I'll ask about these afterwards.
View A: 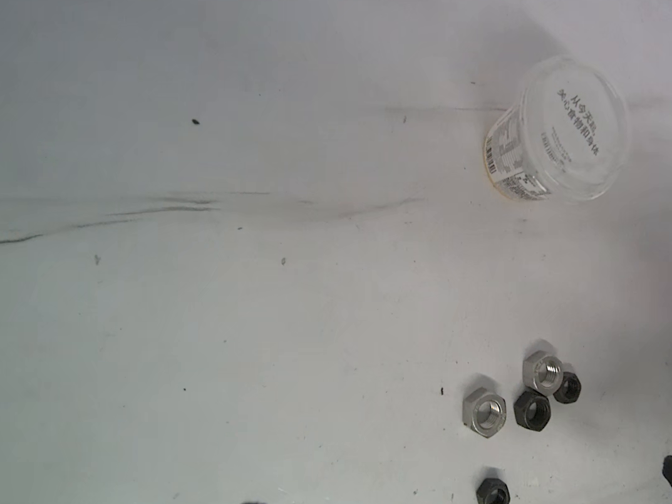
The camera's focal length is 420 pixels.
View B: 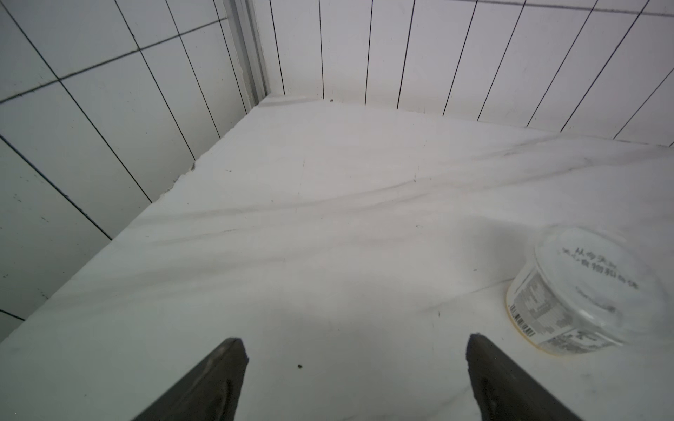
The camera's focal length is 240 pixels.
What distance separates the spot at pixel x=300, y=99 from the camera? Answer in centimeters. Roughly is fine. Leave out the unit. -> 40
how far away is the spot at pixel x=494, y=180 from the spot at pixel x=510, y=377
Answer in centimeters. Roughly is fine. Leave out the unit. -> 24
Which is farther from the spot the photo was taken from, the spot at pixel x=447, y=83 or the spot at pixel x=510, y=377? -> spot at pixel x=447, y=83
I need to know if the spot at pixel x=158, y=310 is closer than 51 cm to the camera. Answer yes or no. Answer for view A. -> yes
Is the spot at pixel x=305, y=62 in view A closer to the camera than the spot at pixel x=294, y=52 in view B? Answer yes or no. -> yes
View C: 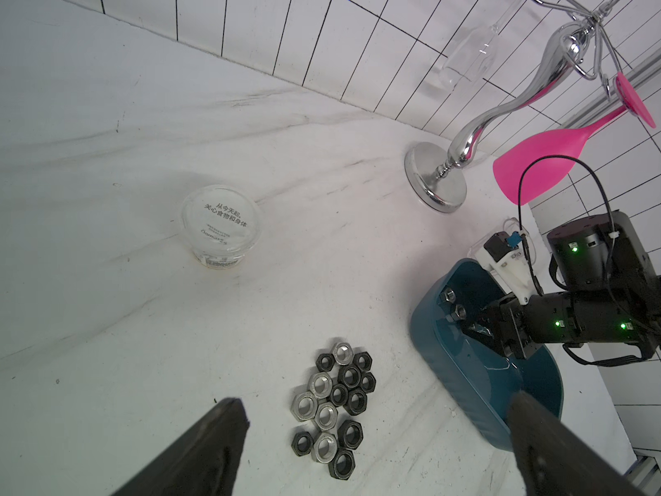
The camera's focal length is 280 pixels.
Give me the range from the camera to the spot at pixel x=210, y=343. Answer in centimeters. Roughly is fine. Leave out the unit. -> 29
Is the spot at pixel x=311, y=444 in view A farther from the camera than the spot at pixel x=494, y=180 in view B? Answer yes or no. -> no
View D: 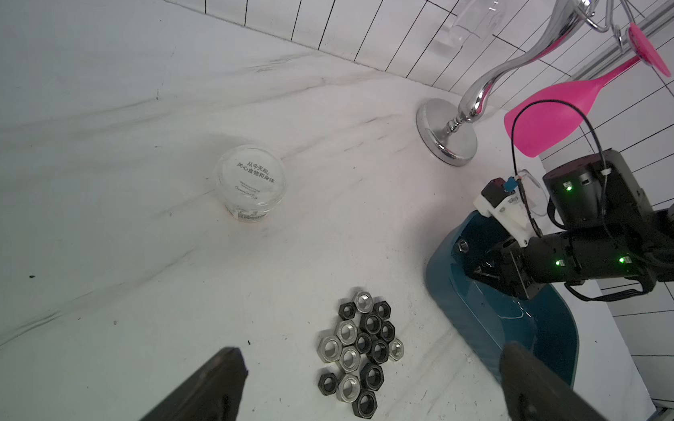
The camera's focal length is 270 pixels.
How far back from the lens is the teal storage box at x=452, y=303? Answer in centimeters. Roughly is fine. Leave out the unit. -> 34
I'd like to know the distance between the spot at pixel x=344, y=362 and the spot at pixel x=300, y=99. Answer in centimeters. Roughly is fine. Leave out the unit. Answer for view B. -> 37
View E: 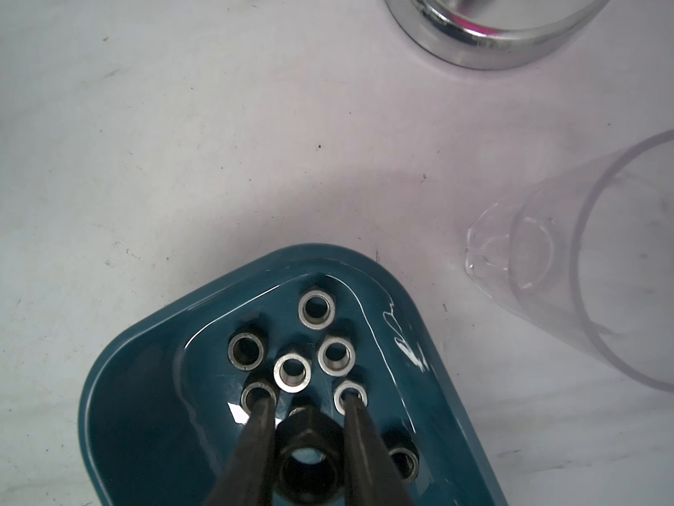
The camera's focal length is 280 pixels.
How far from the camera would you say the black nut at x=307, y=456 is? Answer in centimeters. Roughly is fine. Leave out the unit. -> 9
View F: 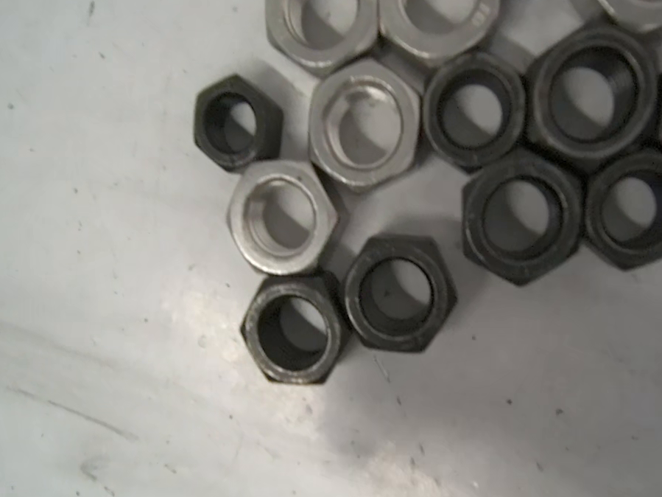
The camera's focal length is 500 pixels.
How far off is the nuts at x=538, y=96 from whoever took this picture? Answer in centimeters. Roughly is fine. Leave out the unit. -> 10
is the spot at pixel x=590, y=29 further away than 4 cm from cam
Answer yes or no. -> yes
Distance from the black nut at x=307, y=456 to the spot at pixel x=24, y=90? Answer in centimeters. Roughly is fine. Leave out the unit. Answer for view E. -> 27
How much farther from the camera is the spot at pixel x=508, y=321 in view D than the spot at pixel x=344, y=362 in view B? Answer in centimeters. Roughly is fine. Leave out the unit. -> 27
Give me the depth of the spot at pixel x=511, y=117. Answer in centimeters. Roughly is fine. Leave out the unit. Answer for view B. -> 37
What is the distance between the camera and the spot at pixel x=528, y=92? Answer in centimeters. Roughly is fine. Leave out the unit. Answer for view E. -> 19
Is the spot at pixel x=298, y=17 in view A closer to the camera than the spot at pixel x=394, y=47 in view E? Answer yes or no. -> no
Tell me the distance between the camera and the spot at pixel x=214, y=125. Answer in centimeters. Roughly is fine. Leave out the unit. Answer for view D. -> 36
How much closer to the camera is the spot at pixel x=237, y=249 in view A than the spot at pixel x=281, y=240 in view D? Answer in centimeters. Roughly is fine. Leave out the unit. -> 11
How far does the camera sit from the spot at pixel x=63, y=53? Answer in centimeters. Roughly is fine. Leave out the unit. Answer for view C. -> 35
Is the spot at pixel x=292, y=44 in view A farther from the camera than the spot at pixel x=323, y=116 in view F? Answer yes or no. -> yes
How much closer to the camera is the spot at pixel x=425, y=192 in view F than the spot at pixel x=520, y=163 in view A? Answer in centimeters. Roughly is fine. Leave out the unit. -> 9
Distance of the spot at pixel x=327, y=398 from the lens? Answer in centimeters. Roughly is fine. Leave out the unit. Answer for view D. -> 29
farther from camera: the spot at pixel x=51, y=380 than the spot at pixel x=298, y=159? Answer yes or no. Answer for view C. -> no
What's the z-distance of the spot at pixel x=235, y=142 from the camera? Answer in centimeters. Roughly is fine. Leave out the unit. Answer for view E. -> 18
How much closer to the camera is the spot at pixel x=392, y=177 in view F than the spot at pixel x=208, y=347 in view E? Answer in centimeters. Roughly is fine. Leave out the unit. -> 7
